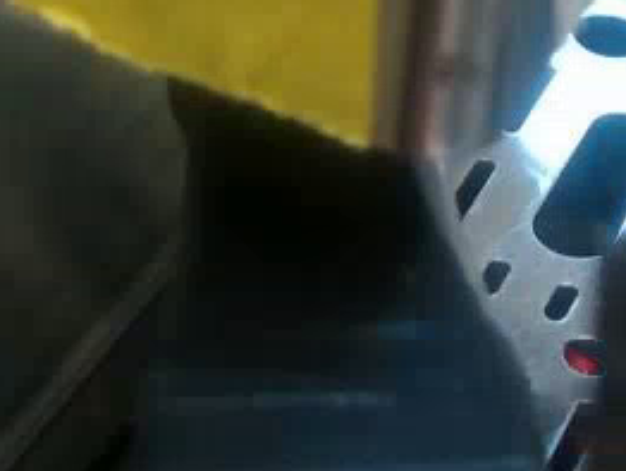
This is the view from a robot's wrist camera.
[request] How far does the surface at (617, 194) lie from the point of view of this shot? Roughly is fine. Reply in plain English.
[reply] Estimated at 35 cm.
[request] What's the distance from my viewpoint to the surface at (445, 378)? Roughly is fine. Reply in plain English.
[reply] The depth is 9 cm.
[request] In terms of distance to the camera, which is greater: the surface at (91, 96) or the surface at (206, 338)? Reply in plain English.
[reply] I think the surface at (91, 96).
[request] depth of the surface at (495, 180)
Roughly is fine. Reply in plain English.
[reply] That's 35 cm.
